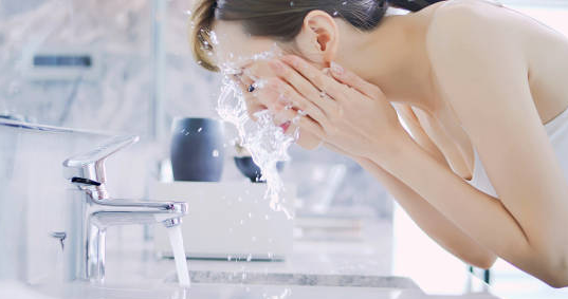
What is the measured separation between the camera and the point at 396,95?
1.05 meters

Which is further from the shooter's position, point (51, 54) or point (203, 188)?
point (203, 188)

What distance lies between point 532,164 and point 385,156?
0.69ft

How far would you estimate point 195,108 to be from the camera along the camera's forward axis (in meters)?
2.03

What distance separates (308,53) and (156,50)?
115cm

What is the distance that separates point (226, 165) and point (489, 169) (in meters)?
1.38

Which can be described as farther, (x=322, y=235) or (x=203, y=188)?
(x=322, y=235)

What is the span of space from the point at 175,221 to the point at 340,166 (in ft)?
5.30

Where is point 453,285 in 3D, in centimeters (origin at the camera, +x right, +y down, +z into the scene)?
(29, 23, 102)

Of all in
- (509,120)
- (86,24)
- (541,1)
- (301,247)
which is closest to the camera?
(509,120)

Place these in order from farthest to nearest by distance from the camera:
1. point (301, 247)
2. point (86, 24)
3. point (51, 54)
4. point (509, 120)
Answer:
point (301, 247) → point (86, 24) → point (51, 54) → point (509, 120)

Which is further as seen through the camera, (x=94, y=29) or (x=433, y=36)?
(x=94, y=29)

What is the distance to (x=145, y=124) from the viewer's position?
1799mm

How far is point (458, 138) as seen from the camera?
1.06 meters

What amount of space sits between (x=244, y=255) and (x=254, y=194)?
13cm

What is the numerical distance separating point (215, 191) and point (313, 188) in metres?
1.17

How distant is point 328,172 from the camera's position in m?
2.41

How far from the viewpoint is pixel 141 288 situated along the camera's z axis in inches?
34.1

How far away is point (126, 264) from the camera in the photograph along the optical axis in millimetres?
1117

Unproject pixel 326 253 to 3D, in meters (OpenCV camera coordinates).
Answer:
(0.10, 0.25, 1.41)

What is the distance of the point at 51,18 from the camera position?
3.26 feet

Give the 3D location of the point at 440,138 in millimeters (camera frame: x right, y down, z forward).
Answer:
(306, -21, 1165)

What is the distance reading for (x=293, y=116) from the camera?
0.93 metres
